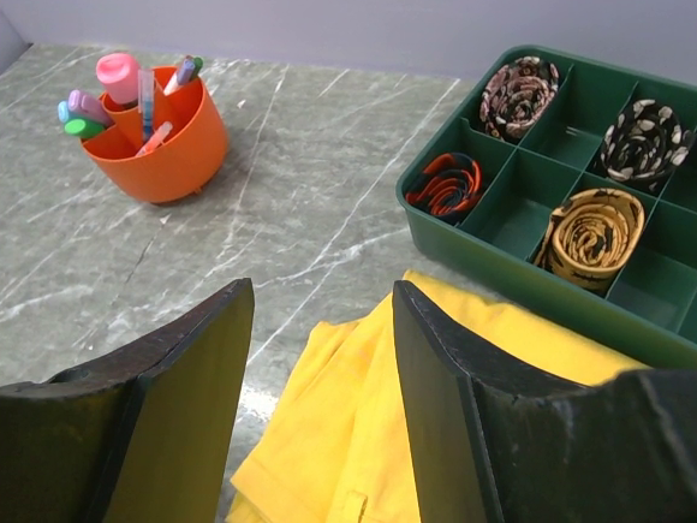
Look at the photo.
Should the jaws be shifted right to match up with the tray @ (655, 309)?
Yep.
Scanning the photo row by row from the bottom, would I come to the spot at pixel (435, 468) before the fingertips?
Yep.
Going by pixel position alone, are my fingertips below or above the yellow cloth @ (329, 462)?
Above.
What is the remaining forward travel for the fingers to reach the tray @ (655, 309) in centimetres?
12.0
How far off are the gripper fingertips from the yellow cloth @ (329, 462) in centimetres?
26.0
